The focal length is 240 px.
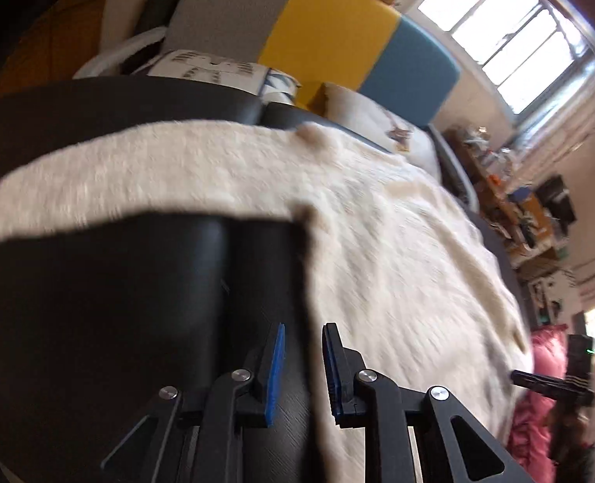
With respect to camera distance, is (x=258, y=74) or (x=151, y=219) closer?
(x=151, y=219)

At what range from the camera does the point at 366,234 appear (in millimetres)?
241

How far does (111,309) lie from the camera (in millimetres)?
125

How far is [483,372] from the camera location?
228 mm

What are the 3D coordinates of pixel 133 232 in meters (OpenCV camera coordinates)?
(-0.132, -0.010, 0.160)

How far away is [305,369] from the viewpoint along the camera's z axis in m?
0.156

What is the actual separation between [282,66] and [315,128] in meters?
0.622

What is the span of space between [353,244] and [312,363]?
0.117m

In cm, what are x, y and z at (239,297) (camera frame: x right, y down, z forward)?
(-4.3, 4.1, 17.1)

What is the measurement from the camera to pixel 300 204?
8.99 inches

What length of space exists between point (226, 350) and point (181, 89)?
0.372 metres

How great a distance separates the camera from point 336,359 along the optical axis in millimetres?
87

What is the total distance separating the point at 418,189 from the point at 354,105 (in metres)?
0.495

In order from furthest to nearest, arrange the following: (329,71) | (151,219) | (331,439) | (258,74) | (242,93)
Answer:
(329,71) → (258,74) → (242,93) → (151,219) → (331,439)

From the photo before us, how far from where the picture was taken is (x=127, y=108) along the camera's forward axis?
0.227m

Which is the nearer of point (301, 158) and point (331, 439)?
point (331, 439)

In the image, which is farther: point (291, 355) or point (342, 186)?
point (342, 186)

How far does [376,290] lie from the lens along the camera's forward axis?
20.8 cm

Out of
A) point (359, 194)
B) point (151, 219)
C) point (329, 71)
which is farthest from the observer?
point (329, 71)

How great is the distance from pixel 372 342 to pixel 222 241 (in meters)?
0.149

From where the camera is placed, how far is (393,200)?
318 millimetres

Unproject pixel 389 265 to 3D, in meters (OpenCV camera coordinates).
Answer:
(0.097, 0.024, 0.236)

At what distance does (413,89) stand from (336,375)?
1.071m
